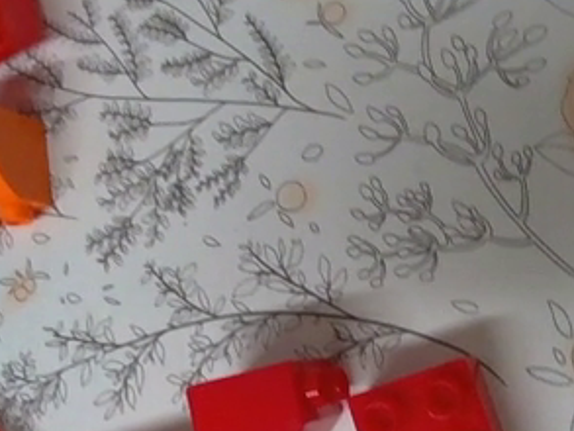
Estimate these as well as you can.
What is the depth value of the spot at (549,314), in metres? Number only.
0.190
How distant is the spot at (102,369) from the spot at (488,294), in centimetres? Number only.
11.9
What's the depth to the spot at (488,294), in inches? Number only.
7.7
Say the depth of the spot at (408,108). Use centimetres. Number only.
21.3
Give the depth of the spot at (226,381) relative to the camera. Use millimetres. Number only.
186
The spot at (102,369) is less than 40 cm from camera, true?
Yes
